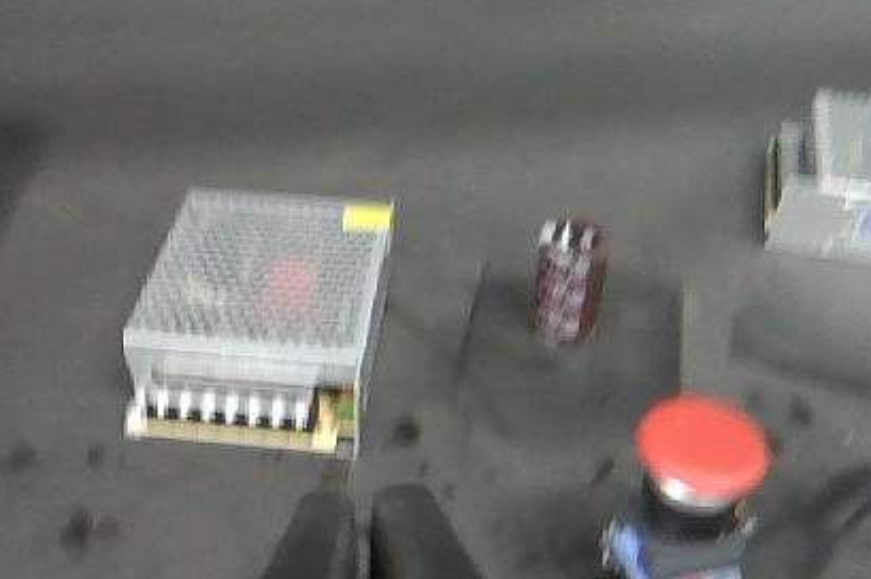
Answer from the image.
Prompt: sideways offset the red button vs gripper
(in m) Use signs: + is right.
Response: 0.106

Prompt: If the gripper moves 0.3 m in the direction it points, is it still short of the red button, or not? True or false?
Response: False.

